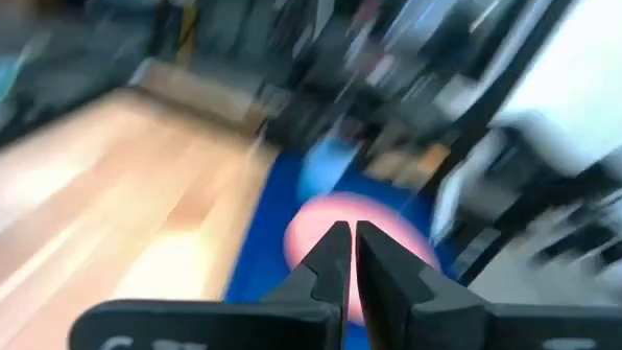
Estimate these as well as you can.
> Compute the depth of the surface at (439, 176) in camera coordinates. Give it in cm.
78.3cm.
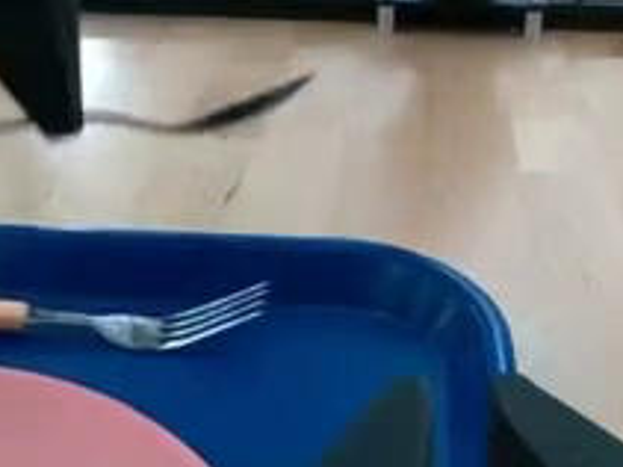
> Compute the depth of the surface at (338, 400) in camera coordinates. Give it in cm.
31.9cm.
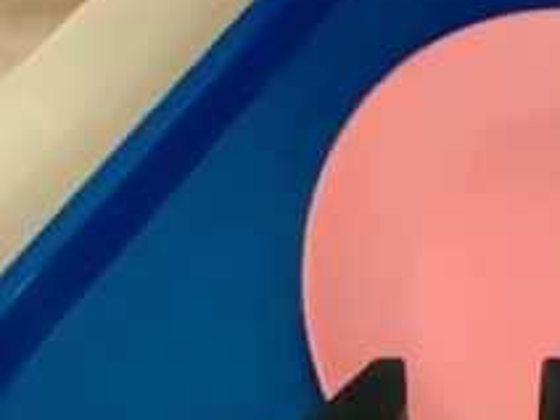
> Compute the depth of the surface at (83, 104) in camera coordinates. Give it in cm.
37.2cm.
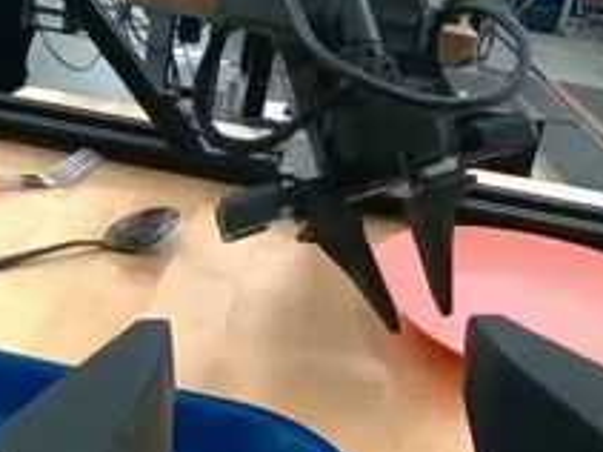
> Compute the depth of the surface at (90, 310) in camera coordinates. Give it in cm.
50.3cm.
